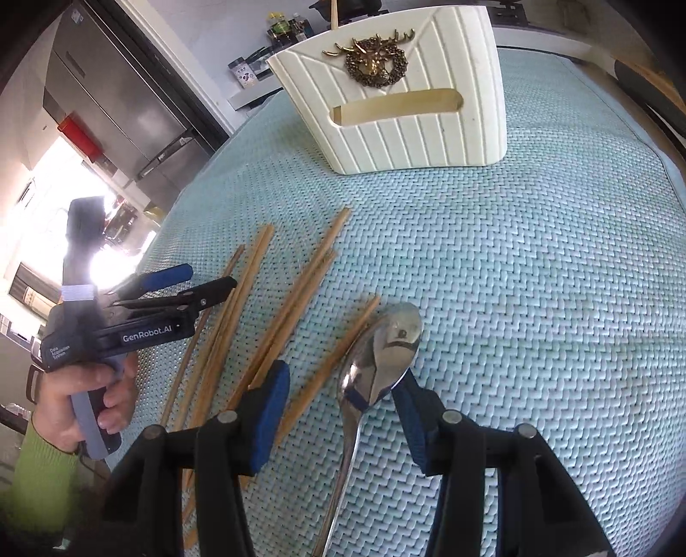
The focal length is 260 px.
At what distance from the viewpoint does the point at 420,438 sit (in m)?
0.074

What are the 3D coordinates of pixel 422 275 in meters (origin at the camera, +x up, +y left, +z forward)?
(0.012, -0.047, 0.144)

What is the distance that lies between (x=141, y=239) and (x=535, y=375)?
437.5 centimetres

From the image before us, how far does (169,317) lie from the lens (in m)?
0.138

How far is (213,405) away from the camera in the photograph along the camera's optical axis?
161 mm

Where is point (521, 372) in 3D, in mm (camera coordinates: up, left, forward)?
(-36, -86, 99)

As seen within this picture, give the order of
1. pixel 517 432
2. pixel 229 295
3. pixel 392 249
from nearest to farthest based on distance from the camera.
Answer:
pixel 517 432 → pixel 392 249 → pixel 229 295

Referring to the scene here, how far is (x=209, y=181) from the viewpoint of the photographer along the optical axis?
15.01 inches

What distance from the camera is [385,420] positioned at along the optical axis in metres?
0.117

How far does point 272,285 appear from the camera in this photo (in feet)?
0.623

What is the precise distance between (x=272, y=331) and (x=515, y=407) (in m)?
0.146

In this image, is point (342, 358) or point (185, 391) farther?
point (185, 391)

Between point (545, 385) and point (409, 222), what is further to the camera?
point (409, 222)

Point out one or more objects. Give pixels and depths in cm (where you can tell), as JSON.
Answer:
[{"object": "steel fridge", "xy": [123, 107]}, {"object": "cream utensil holder", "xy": [403, 103], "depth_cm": 13.7}, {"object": "metal spoon", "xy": [388, 342], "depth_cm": 12.5}]

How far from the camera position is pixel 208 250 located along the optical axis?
10.36 inches

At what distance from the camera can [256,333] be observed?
178 mm

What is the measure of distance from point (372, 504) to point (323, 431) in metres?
0.048

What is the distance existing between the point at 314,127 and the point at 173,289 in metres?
0.227
